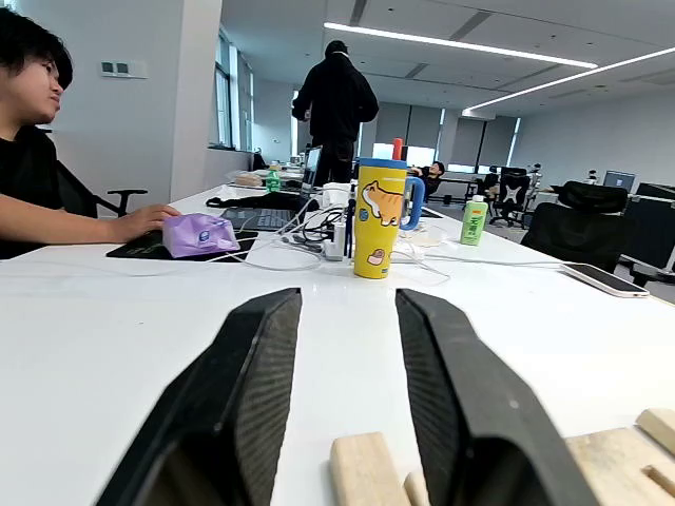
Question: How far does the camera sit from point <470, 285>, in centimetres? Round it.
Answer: 60cm, roughly.

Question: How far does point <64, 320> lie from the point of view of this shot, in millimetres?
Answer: Around 356mm.

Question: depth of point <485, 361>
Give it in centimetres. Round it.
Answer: The camera is 6cm from point <485, 361>.

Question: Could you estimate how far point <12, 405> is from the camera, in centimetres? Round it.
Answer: 23cm, roughly.

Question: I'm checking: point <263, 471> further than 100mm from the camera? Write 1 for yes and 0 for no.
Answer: 0

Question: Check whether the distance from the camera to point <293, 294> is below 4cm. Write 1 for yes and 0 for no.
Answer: 0

